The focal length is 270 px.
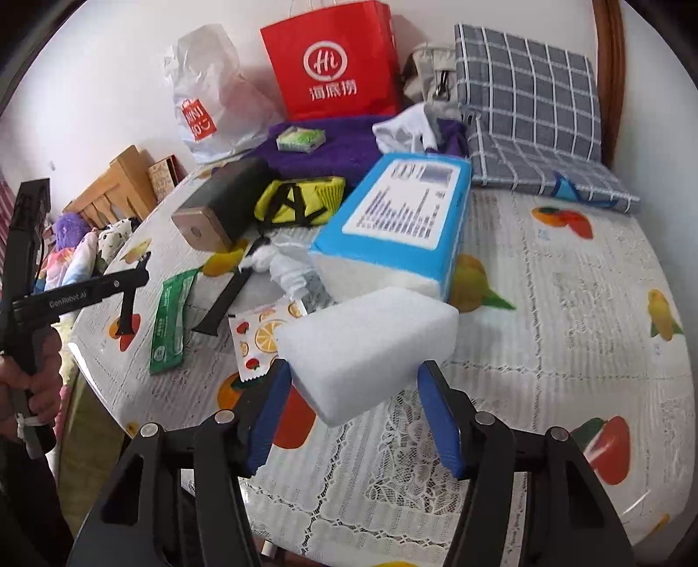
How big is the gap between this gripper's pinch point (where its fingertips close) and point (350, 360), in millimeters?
33

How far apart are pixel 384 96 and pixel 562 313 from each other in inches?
17.99

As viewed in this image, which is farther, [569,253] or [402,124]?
[402,124]

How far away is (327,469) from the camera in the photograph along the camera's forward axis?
0.467ft

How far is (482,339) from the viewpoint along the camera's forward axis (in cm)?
17.4

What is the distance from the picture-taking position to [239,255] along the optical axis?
0.28m

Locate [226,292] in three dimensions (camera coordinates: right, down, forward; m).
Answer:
(-0.122, -0.004, 0.234)

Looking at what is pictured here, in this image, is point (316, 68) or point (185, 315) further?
point (316, 68)

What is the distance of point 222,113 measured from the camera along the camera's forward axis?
0.39 metres

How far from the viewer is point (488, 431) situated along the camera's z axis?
0.07 metres

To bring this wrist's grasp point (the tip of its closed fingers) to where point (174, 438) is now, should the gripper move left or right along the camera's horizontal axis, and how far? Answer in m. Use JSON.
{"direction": "left", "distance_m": 0.057}

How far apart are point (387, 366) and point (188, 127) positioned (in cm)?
65.2

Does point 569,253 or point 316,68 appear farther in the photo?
point 316,68

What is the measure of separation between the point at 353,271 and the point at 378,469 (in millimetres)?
126

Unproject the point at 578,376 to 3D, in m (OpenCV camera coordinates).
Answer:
(0.162, 0.058, 0.138)

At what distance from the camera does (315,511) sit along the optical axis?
0.407 feet

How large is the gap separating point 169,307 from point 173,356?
66mm

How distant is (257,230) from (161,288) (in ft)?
0.48

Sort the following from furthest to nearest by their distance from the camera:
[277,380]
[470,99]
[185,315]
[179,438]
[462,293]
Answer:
[470,99]
[185,315]
[462,293]
[277,380]
[179,438]

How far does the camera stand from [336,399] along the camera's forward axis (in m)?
0.10

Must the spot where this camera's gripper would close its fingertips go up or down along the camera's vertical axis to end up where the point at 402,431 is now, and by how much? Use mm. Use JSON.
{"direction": "down", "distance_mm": 47}

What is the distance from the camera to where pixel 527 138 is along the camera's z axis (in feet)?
0.98

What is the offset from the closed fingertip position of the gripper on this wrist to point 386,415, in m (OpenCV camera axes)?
(0.019, 0.039, 0.028)

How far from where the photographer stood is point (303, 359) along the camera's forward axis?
0.10m

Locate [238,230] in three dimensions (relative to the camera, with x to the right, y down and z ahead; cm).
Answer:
(-13.7, -7.8, 29.1)

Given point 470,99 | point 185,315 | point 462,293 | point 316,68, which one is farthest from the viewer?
point 316,68

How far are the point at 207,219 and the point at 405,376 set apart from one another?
252 mm
